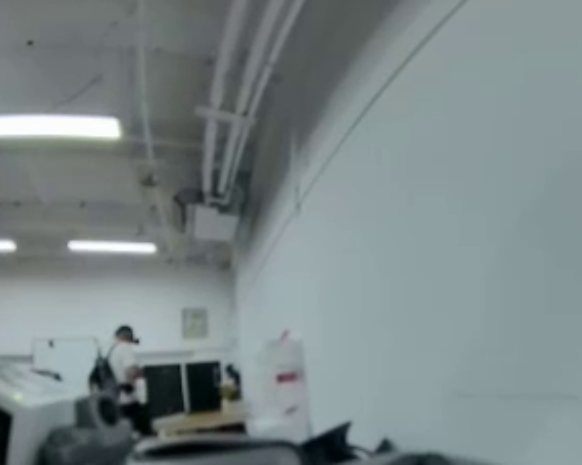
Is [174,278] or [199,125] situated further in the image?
[174,278]

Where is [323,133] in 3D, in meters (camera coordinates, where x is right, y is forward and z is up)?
(0.160, 1.762, 0.553)

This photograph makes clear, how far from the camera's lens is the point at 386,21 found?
123.5 centimetres

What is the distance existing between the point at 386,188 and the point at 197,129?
9.600ft

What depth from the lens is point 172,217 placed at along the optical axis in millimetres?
4590

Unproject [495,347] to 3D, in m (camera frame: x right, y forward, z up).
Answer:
(0.404, 0.494, -0.229)

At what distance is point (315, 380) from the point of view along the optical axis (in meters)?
1.538

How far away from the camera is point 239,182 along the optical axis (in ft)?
13.611

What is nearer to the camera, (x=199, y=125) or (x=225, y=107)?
(x=225, y=107)

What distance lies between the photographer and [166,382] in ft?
8.708

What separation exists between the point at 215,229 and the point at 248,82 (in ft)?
7.983

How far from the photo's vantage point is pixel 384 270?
96.6 cm

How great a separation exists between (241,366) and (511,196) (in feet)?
15.677

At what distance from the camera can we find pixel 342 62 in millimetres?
1672

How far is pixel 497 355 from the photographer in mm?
485

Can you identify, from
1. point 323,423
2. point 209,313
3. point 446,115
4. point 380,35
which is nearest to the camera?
point 446,115

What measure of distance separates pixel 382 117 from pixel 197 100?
2521mm

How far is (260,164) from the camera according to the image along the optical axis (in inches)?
142.51

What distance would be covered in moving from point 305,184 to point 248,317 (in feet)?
8.109

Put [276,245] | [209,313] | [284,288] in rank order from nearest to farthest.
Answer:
[284,288], [276,245], [209,313]

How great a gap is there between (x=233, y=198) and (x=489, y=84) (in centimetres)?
346.3

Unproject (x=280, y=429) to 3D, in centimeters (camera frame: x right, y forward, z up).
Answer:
(-12.7, 153.2, -105.7)

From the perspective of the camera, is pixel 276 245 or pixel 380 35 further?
pixel 276 245
